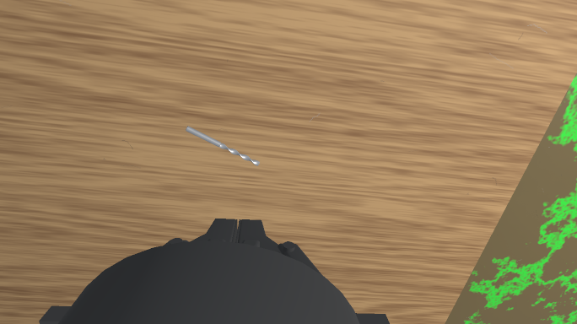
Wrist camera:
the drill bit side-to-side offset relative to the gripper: 2 centimetres left.
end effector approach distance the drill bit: 10 centimetres.
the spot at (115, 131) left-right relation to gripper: Left.
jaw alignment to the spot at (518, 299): 28 centimetres right / 17 centimetres down.
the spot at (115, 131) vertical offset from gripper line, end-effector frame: 2 centimetres up.
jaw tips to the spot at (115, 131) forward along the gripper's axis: 10 centimetres.
